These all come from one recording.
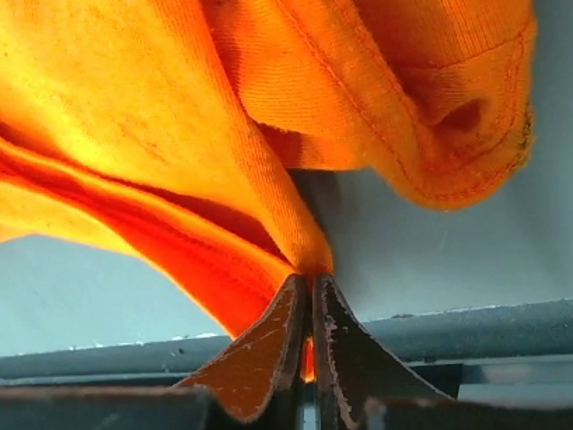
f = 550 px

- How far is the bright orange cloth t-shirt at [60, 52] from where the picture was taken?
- 118 mm
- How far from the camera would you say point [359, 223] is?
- 146 mm
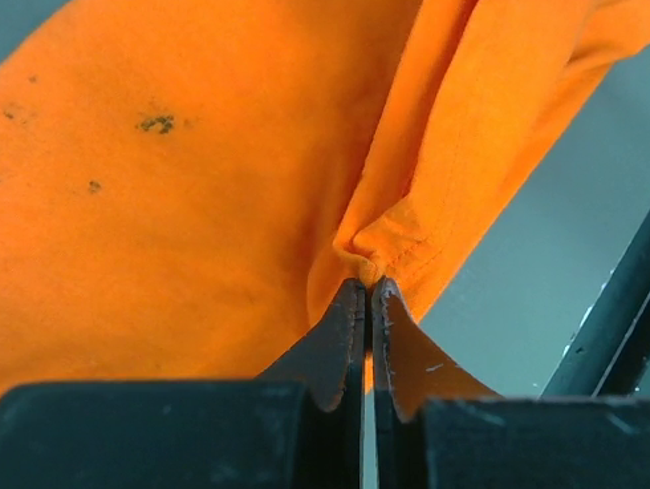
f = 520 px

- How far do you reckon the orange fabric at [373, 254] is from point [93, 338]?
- 85 mm
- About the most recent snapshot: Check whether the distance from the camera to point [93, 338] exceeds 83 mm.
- yes
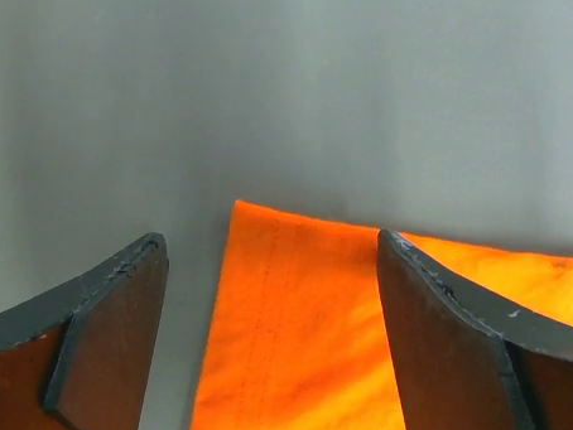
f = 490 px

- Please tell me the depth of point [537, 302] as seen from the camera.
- 171 mm
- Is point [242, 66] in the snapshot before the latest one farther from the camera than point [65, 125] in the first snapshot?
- yes
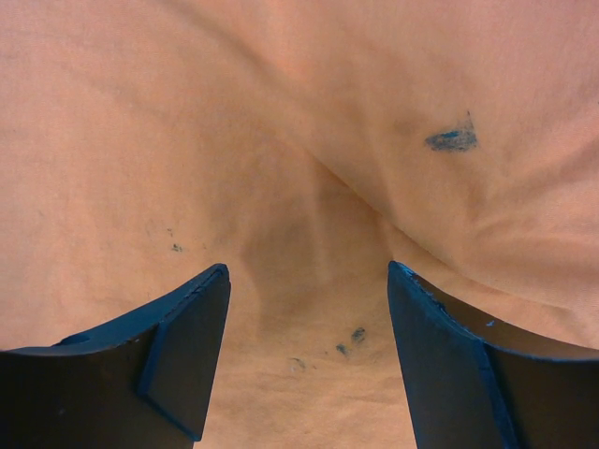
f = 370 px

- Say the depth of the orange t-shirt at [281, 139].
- 151 mm
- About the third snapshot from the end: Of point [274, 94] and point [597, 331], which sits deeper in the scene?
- point [597, 331]
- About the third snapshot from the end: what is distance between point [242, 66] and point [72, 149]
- 56 mm
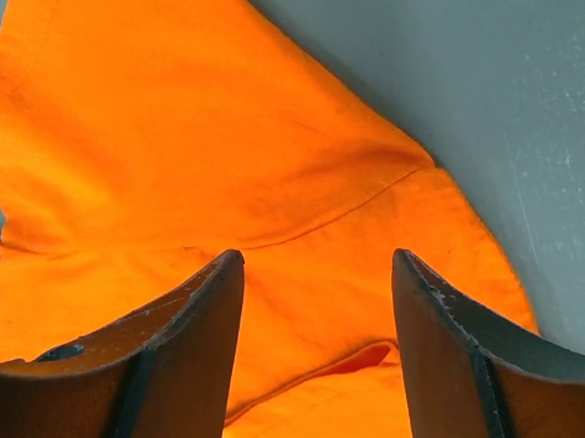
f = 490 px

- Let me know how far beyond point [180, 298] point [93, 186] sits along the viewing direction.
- 117 mm
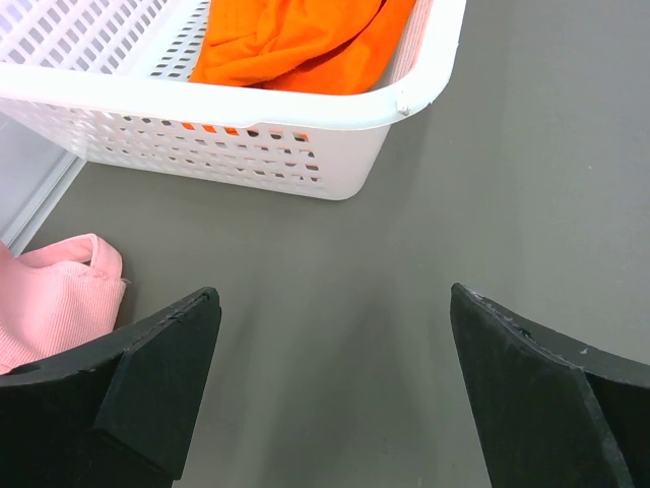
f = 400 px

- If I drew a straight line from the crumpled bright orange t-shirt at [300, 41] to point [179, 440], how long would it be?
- 216 mm
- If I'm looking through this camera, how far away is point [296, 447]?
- 175 mm
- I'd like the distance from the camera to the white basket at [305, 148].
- 168 mm
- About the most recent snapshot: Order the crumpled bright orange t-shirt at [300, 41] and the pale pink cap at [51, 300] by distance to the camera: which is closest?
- the pale pink cap
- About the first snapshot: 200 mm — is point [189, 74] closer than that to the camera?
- yes
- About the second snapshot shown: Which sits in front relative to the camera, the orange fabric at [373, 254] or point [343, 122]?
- the orange fabric at [373, 254]
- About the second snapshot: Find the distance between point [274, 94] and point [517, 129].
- 81 mm
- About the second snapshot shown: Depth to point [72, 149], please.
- 149 mm
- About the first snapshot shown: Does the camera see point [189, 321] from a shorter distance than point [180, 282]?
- no
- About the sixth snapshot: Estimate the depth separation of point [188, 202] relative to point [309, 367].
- 55 mm
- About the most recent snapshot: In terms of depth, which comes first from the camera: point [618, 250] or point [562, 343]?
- point [562, 343]
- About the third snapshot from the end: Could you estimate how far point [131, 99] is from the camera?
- 158 mm
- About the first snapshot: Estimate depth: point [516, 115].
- 91 mm
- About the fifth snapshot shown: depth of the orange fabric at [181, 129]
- 204 mm
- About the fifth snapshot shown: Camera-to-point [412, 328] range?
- 115 mm
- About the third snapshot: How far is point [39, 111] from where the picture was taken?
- 144 mm
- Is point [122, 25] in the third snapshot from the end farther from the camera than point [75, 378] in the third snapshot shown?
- yes
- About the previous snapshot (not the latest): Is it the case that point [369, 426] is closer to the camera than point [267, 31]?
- no
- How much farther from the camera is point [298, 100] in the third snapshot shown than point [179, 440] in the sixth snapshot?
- 45 mm
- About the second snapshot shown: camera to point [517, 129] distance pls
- 164 mm
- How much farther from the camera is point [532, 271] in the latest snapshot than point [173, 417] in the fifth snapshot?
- 125 mm
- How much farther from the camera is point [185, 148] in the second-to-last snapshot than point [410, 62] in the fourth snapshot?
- 67 mm
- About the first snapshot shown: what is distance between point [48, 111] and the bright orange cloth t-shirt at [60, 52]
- 27 mm
